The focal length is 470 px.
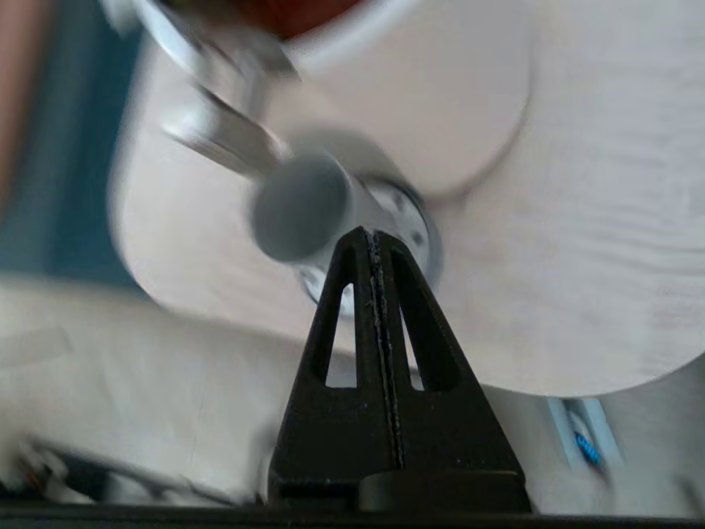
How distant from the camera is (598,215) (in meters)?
0.376

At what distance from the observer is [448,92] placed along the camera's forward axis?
29.2cm

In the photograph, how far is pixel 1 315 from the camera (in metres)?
2.001

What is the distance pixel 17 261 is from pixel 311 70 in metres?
1.122

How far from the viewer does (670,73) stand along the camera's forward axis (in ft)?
1.220

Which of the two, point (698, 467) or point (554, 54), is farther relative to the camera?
point (698, 467)

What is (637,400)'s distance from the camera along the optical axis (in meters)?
0.967

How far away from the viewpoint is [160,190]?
57.8 centimetres

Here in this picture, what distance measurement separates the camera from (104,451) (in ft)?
5.283

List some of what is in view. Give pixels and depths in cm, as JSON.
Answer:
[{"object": "cup", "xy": [297, 207], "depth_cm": 33.2}, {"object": "tap", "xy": [220, 132], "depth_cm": 20.5}]

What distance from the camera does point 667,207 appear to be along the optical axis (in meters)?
0.359

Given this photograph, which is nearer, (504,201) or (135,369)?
(504,201)

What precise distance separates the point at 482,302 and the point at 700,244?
15.7 centimetres

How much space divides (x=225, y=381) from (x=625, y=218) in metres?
1.281

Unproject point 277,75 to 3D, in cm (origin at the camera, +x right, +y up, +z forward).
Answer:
(-3.9, 9.6, 23.8)

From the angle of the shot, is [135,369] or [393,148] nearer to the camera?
[393,148]

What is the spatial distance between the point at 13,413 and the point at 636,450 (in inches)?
85.04

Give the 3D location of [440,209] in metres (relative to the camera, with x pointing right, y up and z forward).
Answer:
(0.077, 0.050, 0.426)
